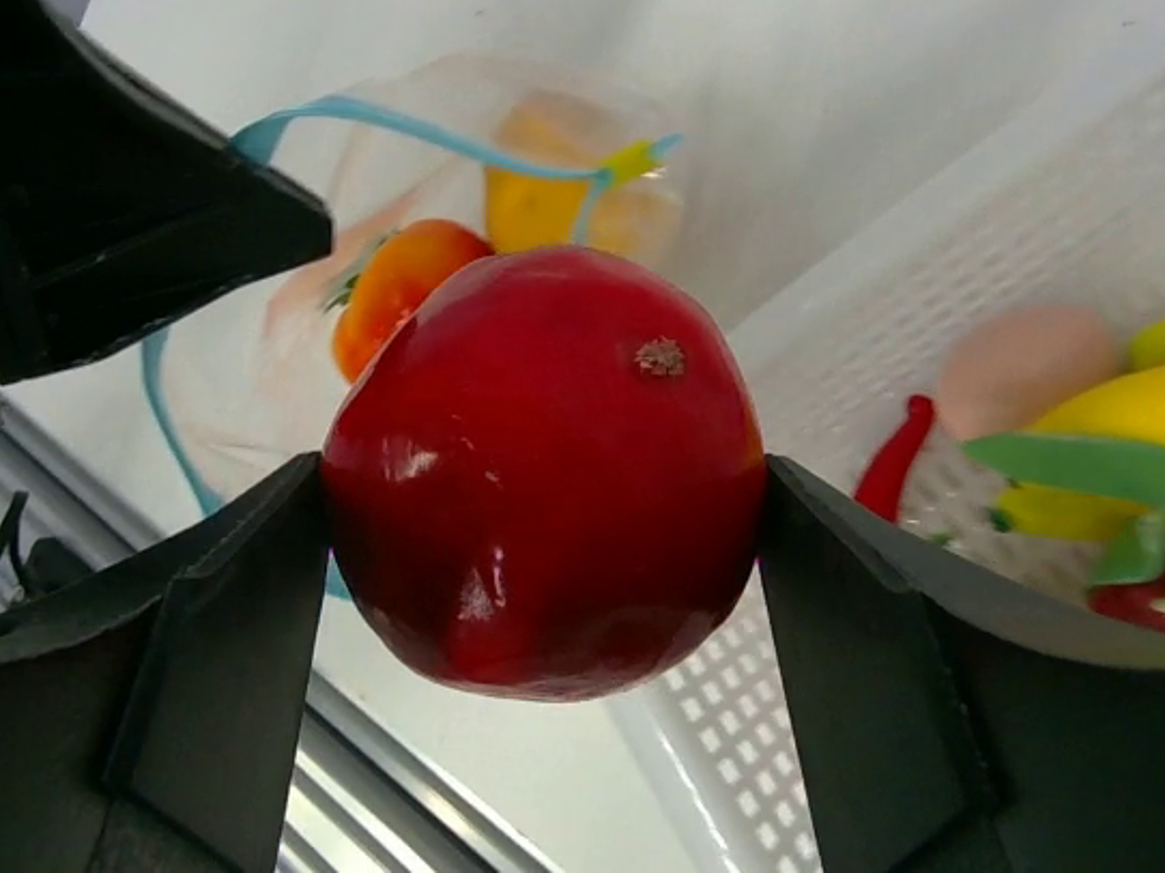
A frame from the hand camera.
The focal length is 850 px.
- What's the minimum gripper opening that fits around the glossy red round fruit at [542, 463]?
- roughly 66 mm
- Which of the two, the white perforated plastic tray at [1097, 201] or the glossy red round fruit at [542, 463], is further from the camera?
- the white perforated plastic tray
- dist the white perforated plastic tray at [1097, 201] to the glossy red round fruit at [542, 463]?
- roughly 224 mm
